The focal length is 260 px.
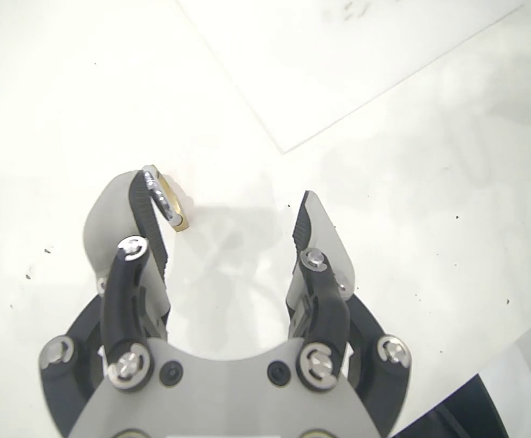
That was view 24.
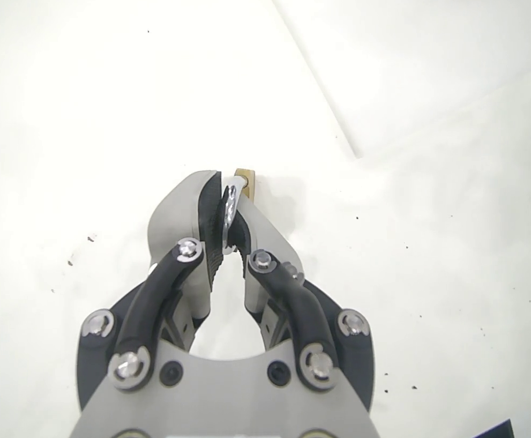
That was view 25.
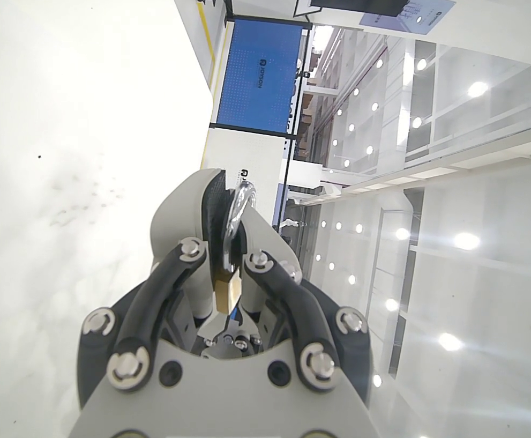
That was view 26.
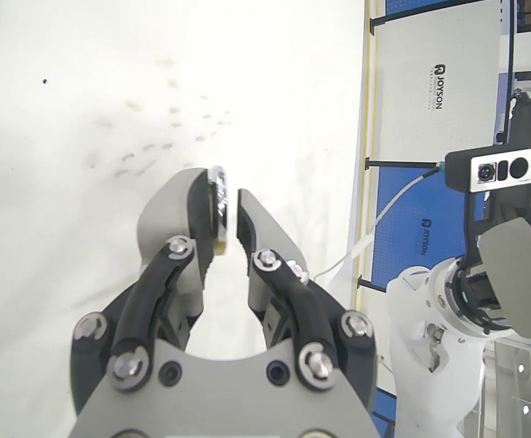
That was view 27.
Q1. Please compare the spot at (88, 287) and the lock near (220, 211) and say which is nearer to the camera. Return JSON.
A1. {"result": "lock near (220, 211)"}

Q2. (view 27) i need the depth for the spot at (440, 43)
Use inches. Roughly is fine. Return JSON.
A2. {"result_in": 92}

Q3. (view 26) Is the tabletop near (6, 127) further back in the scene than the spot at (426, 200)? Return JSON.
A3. {"result": false}

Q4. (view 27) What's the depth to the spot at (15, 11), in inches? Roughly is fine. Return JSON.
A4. {"result_in": 3}

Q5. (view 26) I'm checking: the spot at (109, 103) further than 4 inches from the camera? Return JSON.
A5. {"result": true}

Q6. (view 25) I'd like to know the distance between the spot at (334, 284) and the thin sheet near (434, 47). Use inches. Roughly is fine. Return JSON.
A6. {"result_in": 6}

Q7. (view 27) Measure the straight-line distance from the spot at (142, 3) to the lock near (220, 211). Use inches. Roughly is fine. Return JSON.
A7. {"result_in": 5}

